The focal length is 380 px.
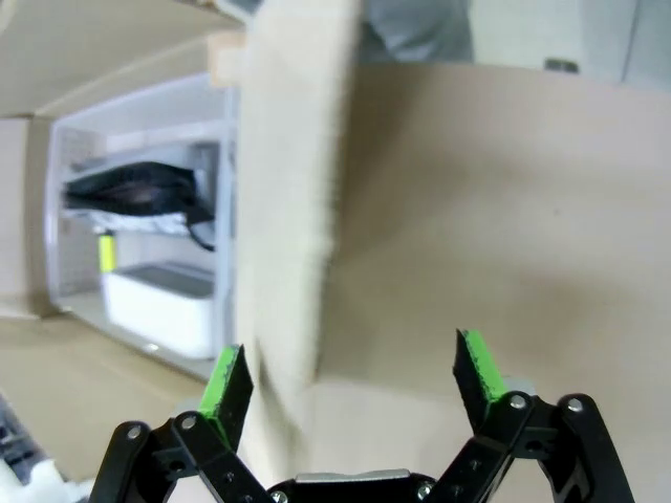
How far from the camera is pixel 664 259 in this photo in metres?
0.185

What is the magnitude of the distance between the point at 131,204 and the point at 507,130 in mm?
275

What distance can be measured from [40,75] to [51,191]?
0.190 meters

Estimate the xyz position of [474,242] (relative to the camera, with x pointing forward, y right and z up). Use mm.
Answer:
(245, 93, 12)

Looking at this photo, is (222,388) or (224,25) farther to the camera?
(224,25)

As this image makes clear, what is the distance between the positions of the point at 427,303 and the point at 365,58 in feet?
0.626

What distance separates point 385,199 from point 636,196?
0.179 meters

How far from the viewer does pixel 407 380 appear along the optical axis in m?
0.276

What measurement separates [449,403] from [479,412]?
172mm

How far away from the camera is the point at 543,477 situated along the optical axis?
0.754 ft

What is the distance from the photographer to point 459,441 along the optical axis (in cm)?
26.0

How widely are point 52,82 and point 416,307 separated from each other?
34.7cm

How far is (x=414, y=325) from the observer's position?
0.269 metres

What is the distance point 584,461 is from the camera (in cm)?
6.9

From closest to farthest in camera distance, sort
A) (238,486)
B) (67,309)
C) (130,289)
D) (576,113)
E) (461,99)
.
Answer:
(238,486)
(576,113)
(461,99)
(130,289)
(67,309)

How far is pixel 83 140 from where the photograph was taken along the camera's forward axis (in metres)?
0.374

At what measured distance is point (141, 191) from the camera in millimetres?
253

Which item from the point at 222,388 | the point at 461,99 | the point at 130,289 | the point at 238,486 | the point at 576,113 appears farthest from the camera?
the point at 130,289

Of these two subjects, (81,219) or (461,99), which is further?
(81,219)

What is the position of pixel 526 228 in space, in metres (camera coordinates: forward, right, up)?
(0.229, 0.125, 0.021)

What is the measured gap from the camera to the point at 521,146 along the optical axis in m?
0.224

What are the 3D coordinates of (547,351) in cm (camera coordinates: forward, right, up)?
(22.8, 14.4, -6.2)
